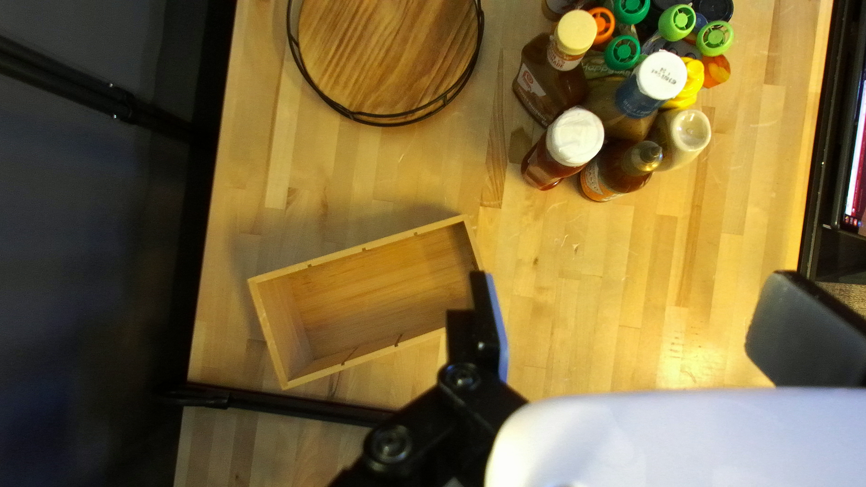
the white cap at (575, 130) how wide
That'd be about 2 inches.
ok so the white cap at (575, 130) and the slanted wooden box, which one is further away from the camera in this shot
The slanted wooden box, it's more distant.
